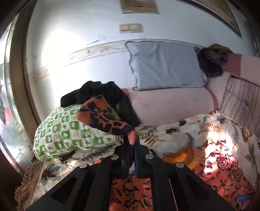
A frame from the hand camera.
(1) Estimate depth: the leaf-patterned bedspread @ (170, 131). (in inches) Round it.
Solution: ~20 inches
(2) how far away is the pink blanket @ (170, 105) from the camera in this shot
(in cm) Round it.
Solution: ~56 centimetres
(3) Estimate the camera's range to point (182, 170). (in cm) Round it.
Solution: ~6 centimetres
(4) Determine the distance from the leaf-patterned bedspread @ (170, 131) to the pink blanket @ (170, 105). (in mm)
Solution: ~154 millimetres
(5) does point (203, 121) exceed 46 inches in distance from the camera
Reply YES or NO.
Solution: NO
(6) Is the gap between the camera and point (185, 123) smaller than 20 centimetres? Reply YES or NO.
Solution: NO
